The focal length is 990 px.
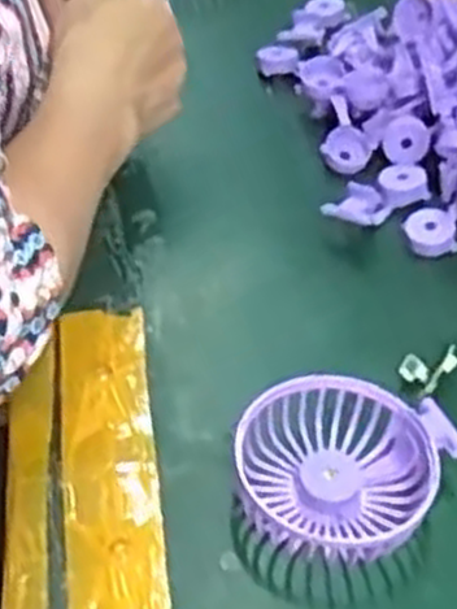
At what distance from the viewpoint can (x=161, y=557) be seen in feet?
1.426

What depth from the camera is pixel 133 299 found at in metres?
0.548

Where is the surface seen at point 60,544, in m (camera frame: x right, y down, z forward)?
(-0.076, 0.108, 0.435)

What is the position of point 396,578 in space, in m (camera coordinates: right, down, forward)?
(0.074, 0.122, 0.439)

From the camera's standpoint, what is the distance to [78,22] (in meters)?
0.529

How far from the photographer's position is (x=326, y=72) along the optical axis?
26.04 inches

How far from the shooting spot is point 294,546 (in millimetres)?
445

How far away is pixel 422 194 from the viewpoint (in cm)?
60.7

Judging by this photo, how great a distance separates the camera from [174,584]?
1.411 ft

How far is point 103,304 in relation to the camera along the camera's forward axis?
1.774ft

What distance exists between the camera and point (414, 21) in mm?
653
